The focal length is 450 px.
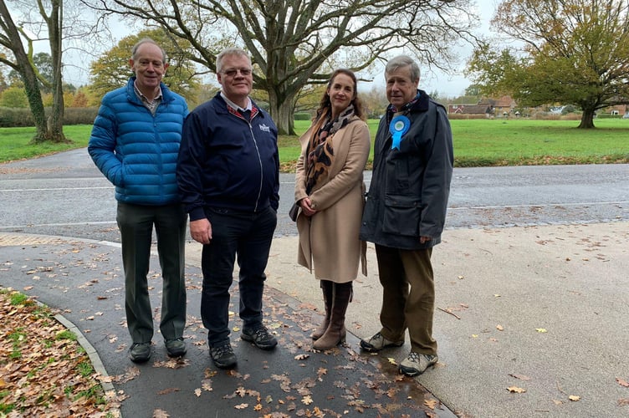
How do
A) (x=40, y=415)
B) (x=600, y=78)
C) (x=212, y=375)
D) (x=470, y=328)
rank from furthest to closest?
(x=600, y=78), (x=470, y=328), (x=212, y=375), (x=40, y=415)

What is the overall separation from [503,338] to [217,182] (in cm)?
277

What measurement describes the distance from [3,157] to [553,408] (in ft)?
68.4

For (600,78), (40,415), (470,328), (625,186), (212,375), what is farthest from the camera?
(600,78)

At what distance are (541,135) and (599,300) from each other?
29.3 m

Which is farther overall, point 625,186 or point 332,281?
point 625,186

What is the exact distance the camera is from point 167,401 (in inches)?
118

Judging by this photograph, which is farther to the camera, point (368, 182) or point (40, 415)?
point (368, 182)

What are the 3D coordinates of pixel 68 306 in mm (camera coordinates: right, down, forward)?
(-2473, 978, 4504)

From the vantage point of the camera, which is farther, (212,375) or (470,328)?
(470,328)

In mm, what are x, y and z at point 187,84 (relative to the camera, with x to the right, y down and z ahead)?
(-14240, -13958, 50406)

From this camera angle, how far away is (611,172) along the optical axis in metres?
14.4

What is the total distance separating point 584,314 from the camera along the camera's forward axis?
14.2ft

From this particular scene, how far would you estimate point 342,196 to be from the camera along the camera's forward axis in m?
3.46

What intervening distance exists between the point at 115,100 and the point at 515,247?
5626 millimetres

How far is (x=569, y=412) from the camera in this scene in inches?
114

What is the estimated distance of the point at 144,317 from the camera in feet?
11.6

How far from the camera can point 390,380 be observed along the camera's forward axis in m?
3.24

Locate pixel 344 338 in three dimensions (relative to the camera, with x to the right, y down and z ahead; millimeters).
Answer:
(254, 1105, 3834)

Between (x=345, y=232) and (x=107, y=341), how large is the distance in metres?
2.22

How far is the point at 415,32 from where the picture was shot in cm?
2169

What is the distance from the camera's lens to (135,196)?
10.3 feet

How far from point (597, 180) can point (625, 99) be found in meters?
29.5
